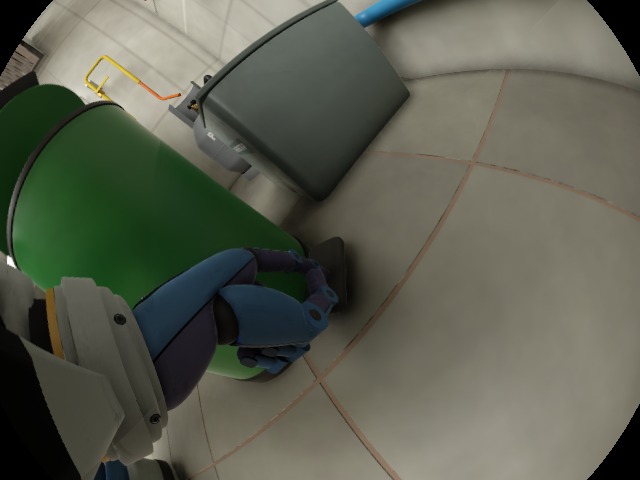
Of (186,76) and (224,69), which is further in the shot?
(186,76)

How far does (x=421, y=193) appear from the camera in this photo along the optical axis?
23.7cm

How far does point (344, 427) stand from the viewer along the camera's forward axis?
0.148m

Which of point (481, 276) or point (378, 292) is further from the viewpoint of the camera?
point (378, 292)

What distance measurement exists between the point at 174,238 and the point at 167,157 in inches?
3.51

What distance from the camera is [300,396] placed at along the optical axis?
0.653 feet

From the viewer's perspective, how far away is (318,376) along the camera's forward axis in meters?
0.201

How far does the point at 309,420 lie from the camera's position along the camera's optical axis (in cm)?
17.2

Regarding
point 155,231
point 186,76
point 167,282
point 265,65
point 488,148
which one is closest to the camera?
point 167,282

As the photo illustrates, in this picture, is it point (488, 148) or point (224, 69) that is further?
point (224, 69)

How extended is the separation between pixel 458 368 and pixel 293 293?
17.9 cm

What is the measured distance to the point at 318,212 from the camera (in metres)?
0.369

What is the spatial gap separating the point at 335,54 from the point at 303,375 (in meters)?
0.479

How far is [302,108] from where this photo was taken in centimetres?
29.3

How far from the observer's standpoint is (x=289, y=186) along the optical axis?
1.429 ft

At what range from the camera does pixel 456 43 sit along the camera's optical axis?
9.55 inches

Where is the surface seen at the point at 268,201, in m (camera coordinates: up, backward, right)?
(0.105, -0.575, -0.141)

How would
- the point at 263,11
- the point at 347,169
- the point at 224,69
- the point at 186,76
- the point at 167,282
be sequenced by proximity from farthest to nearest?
the point at 186,76
the point at 263,11
the point at 347,169
the point at 224,69
the point at 167,282

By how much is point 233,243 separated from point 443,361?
210 mm

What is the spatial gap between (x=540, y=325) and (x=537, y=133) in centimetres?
22.3

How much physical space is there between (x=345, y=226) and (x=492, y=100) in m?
0.322

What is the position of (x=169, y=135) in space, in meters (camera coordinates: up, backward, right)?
(0.576, -0.893, -0.829)

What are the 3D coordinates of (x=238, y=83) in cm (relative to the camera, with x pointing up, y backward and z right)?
(22.1, -23.5, -11.5)
